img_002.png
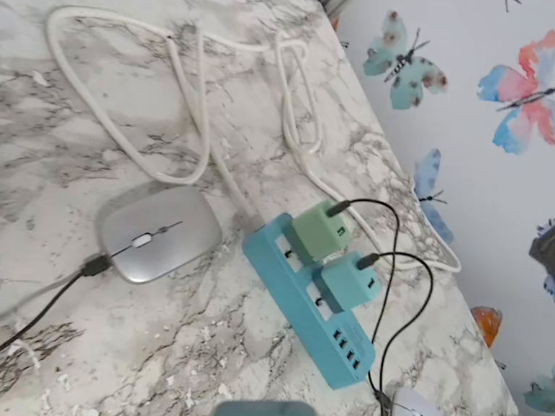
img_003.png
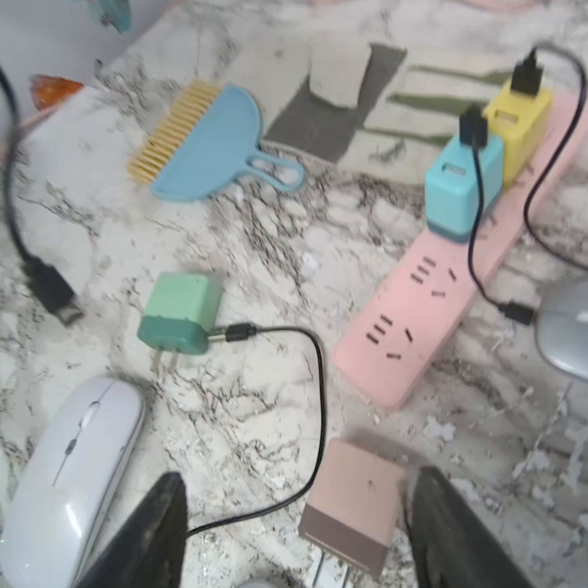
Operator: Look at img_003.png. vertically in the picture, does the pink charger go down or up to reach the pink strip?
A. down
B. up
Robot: B
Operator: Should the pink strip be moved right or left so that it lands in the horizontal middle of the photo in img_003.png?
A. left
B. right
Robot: A
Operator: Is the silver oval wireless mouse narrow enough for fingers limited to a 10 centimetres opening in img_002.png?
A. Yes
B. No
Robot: A
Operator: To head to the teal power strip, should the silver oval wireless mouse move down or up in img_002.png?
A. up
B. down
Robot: B
